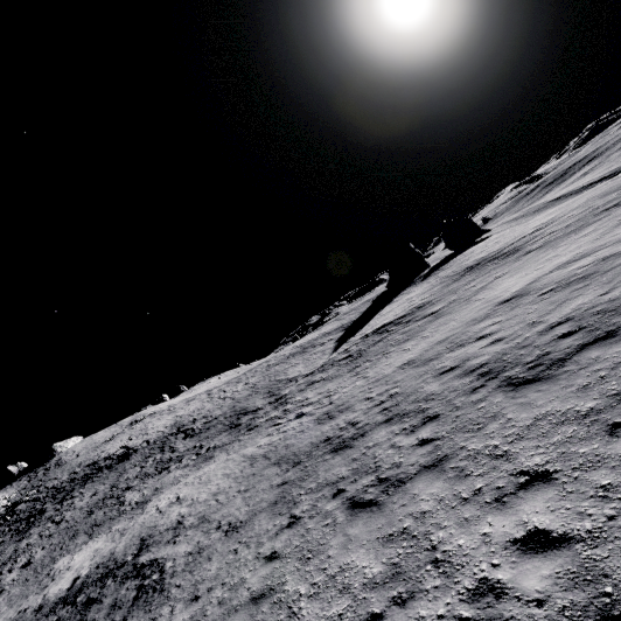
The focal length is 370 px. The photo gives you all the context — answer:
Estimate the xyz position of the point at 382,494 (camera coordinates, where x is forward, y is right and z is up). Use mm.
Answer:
(7147, 1430, -3682)

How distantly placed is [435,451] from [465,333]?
810cm

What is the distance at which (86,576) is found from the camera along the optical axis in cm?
1568

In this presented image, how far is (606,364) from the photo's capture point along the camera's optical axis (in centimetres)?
624

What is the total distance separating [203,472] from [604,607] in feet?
68.9

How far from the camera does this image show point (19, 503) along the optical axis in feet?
147

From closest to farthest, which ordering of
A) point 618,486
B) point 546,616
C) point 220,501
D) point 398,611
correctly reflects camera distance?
point 546,616
point 618,486
point 398,611
point 220,501

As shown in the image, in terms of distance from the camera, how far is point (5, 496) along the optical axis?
158ft

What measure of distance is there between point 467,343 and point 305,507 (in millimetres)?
7776

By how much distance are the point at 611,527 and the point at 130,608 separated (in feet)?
39.9

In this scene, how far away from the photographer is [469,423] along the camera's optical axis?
7489 millimetres

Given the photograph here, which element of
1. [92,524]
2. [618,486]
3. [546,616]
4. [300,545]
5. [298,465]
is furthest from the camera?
[92,524]

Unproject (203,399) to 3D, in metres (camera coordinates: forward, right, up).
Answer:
(50.71, -14.52, -12.44)

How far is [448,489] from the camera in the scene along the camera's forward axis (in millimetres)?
5890

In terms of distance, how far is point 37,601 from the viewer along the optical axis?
656 inches

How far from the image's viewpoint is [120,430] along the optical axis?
5889 cm

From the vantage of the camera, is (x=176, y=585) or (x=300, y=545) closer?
(x=300, y=545)

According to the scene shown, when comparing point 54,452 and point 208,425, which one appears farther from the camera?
point 54,452

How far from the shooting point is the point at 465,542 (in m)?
4.64

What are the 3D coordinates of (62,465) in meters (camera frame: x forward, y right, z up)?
(53.18, -35.41, -22.38)

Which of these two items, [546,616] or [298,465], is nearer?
[546,616]

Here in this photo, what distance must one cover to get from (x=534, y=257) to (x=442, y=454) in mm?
16124

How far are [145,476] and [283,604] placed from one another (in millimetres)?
28035
